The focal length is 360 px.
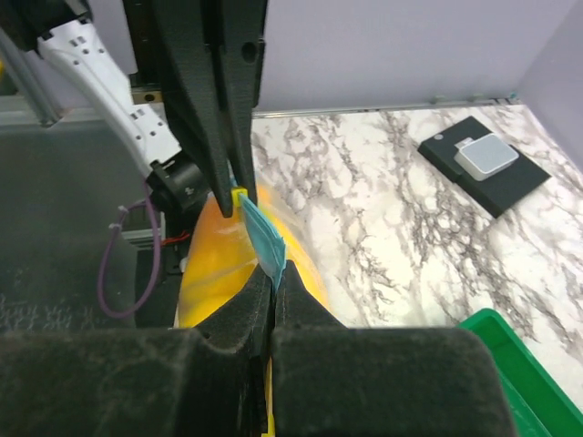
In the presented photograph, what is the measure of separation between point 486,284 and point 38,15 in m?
0.709

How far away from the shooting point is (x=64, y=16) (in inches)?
16.30

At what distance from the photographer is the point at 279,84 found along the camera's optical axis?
2.444 feet

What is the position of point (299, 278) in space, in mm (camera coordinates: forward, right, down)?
(119, 2, 19)

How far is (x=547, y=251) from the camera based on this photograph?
0.618 m

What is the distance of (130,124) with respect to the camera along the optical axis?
0.442 metres

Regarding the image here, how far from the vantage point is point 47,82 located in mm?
641

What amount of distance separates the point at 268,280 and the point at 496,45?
34.73 inches

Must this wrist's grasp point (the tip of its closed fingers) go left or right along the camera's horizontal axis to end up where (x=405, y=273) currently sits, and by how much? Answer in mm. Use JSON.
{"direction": "right", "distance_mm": 185}

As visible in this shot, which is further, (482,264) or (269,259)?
(482,264)

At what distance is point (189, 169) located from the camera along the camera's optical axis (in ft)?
1.525

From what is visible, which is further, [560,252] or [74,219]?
[560,252]

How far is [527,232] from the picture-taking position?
63.7 cm

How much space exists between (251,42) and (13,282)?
0.542 meters

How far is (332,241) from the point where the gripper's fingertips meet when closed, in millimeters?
449

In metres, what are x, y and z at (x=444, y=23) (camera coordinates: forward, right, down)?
(0.698, 0.298, -0.391)

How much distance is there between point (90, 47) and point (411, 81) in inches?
25.26

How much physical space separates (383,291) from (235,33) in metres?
0.464

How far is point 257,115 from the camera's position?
74.9 centimetres

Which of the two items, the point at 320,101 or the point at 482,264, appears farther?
the point at 320,101

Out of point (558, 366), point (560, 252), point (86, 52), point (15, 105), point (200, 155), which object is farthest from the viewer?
point (15, 105)

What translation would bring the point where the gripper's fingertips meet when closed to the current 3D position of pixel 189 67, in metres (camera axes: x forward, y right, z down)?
(0.015, -0.043, -0.090)

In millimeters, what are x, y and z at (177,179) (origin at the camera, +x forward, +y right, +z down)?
(457, -150, -53)

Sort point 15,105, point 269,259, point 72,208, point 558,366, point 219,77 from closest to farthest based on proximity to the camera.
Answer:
point 269,259, point 219,77, point 558,366, point 72,208, point 15,105

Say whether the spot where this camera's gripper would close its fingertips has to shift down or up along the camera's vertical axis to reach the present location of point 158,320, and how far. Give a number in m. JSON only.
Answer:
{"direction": "down", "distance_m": 0.119}

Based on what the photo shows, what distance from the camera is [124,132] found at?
1.456 feet

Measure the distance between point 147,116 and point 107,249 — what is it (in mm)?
221
